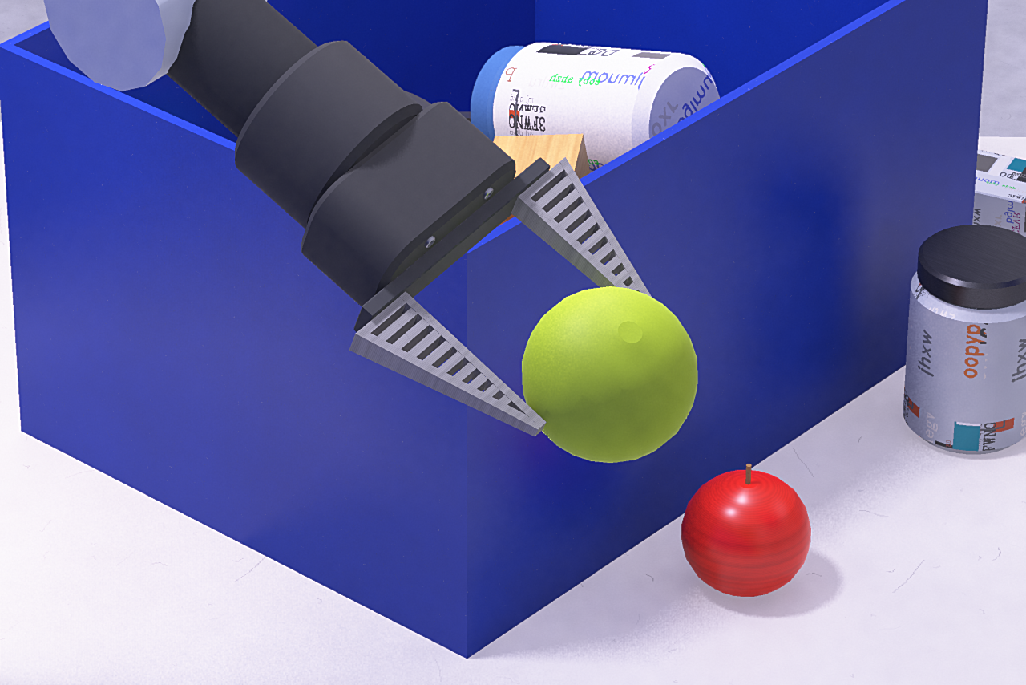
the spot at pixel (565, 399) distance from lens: 1.6 m.
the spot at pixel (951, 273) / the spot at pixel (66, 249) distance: 0.4 m.
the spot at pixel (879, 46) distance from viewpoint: 2.1 m.
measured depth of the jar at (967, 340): 2.2 m.
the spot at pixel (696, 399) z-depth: 2.1 m.
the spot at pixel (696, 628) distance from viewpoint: 2.1 m.
